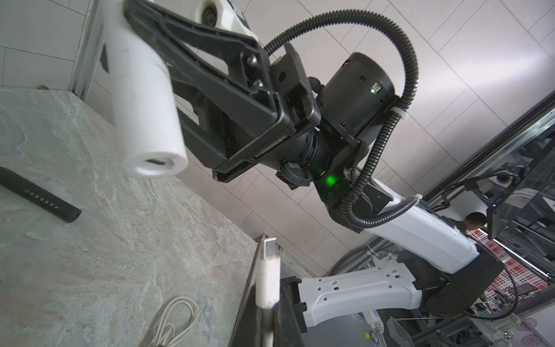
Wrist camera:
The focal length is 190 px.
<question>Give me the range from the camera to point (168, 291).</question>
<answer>35.7 cm</answer>
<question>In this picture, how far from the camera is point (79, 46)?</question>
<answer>51.1 cm</answer>
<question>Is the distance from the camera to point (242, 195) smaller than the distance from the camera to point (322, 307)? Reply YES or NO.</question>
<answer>NO</answer>
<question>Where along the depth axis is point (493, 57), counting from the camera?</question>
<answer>45.6 cm</answer>
